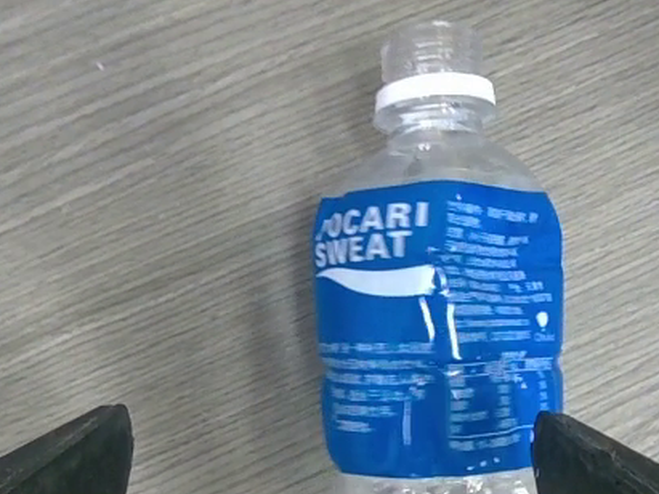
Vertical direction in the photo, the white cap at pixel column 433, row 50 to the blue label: down.
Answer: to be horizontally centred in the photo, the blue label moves left.
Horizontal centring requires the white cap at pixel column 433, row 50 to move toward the left.
